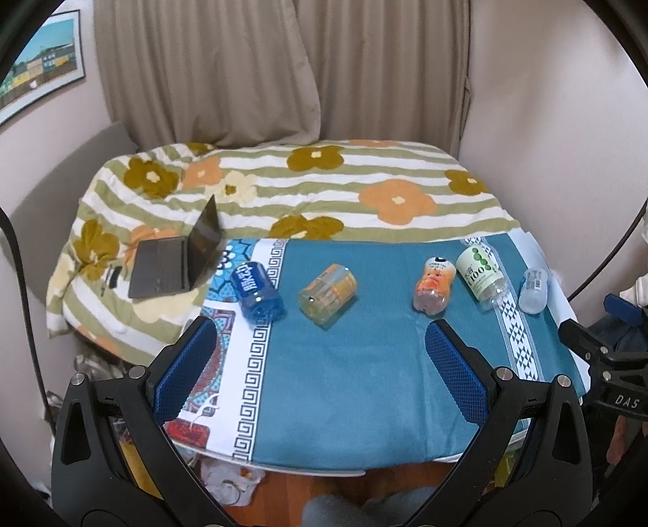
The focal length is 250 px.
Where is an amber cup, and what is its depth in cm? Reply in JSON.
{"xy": [328, 292], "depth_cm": 35.4}
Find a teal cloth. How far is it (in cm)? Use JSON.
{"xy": [344, 385], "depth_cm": 31.0}
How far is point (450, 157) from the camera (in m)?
1.183
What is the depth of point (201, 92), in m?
1.121
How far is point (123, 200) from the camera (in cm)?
84.8
